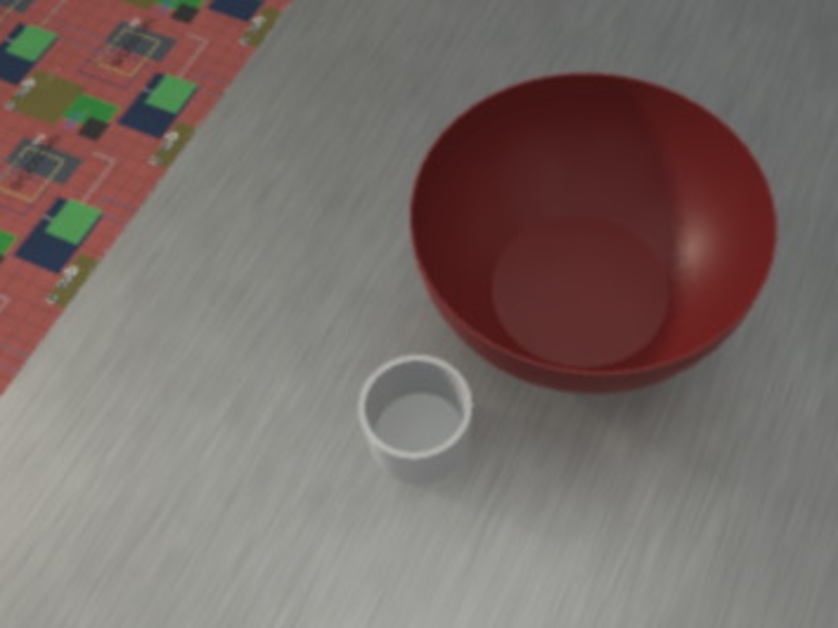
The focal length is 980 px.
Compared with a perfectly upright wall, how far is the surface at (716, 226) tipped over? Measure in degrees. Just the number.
34

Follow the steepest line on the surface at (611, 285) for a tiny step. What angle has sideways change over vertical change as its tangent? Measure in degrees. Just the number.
90

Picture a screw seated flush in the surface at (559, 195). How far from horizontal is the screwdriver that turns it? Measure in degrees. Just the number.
49

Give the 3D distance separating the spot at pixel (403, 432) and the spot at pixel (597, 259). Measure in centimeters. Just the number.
12.6

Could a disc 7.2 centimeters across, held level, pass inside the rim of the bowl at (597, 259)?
yep

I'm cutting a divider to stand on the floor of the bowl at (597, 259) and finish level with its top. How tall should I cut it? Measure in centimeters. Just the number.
6.1

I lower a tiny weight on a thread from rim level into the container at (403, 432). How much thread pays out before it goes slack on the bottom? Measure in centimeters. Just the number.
2.9

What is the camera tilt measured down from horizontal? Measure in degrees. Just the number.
59

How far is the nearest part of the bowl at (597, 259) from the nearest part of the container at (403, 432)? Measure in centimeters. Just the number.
1.1

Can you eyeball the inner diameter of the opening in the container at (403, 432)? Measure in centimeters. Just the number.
4.1

